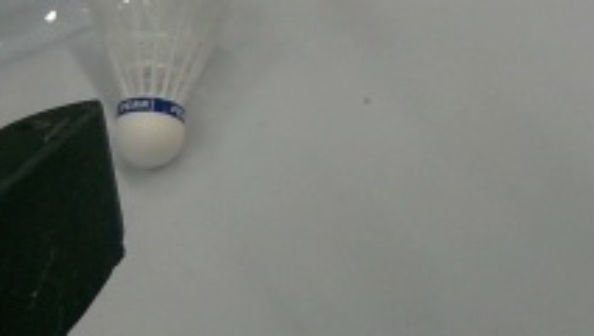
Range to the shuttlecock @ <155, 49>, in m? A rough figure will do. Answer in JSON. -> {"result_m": 0.24}
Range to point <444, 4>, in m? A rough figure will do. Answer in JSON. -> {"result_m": 0.31}
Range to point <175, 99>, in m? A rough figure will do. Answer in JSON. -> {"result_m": 0.24}
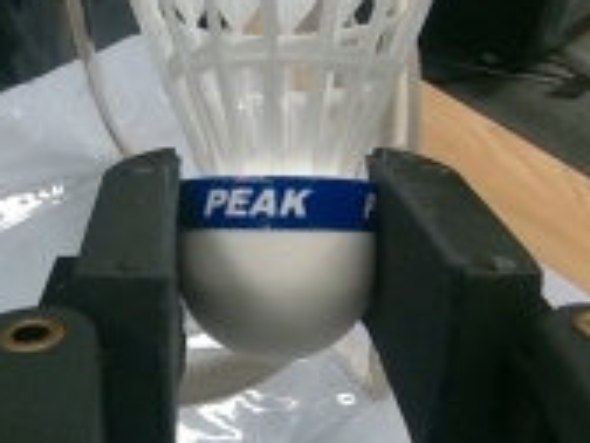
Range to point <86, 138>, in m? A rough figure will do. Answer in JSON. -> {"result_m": 0.45}
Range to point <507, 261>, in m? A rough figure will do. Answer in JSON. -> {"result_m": 0.08}
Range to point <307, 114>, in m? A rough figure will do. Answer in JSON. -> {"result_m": 0.10}
